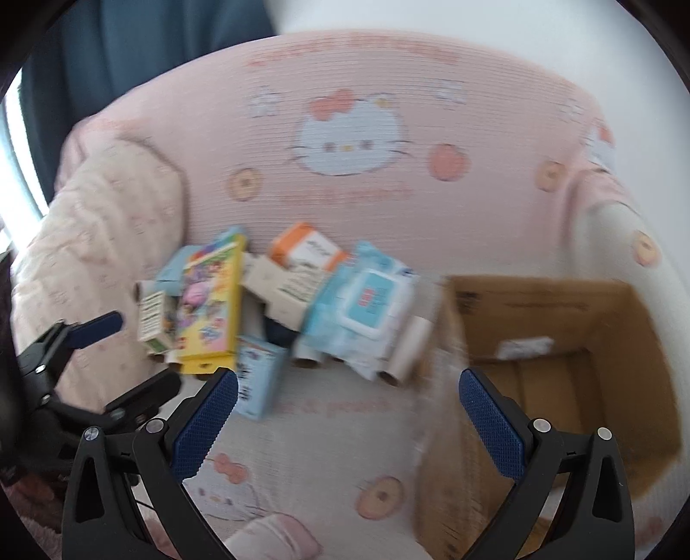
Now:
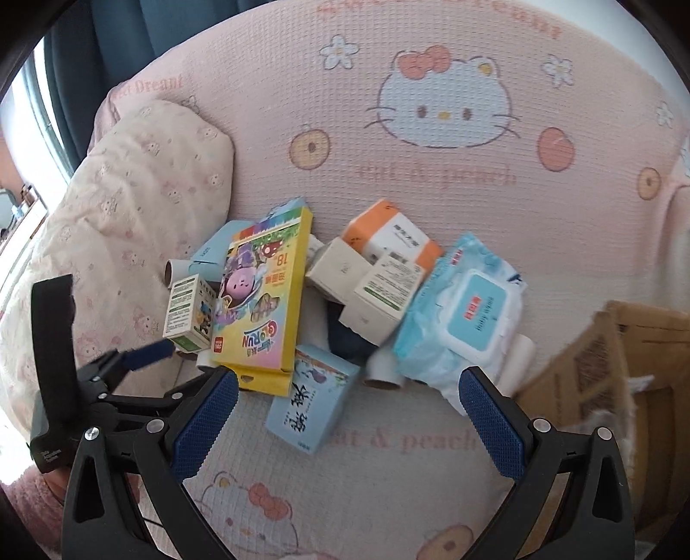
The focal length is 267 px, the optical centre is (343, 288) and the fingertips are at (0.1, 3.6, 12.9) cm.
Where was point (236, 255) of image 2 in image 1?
[190, 273]
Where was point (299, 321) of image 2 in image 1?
[240, 317]
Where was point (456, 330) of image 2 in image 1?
[353, 314]
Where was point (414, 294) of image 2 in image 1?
[320, 291]
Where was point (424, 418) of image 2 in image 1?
[343, 387]
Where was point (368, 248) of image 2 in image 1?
[286, 260]
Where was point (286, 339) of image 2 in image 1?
[229, 329]
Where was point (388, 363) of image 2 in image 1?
[306, 344]
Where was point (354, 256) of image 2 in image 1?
[274, 268]
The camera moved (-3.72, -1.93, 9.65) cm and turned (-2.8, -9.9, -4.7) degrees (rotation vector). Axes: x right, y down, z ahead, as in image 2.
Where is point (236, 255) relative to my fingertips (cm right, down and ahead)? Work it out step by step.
Match in image 1: (190, 273)
Lens distortion: too large to triangulate
Estimated depth: about 31.2 cm
Right of the camera: about -13.4 cm
Down from the camera: about -4.2 cm
From the fingertips = (right, down, depth) - fingertips = (-13.4, -4.2, 31.2) - (0.1, 3.6, 12.9) = (-13.5, -7.8, 18.3) cm
Between the fingers? no
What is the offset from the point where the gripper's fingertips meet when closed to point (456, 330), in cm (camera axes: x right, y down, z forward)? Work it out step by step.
Match in image 1: (353, 314)
Lens distortion: too large to triangulate
Estimated depth: about 22.4 cm
Right of the camera: about 10.2 cm
Down from the camera: about 3.7 cm
From the fingertips = (right, down, depth) - fingertips = (10.2, 3.7, 22.4) - (0.1, 3.6, 12.9) = (10.1, 0.1, 9.5) cm
Between the fingers? no
